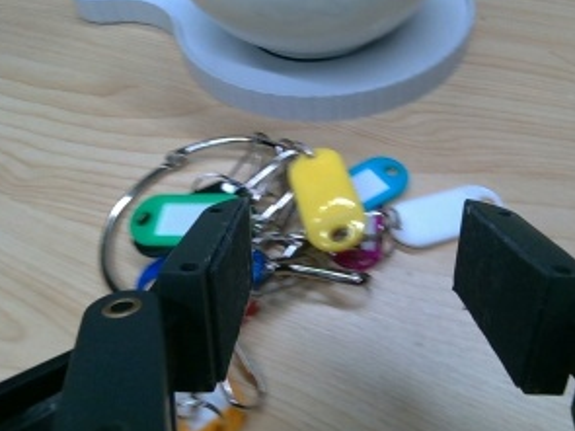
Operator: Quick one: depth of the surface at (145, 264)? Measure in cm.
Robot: Around 17.1 centimetres
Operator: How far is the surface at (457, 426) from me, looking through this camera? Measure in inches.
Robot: Around 4.9 inches
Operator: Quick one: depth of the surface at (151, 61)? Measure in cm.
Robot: Around 25.0 centimetres
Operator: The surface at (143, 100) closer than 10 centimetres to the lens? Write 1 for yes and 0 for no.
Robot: 0
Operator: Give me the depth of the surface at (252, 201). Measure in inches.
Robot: Around 6.5 inches
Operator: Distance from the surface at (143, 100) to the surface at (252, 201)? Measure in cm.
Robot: Around 10.5 centimetres
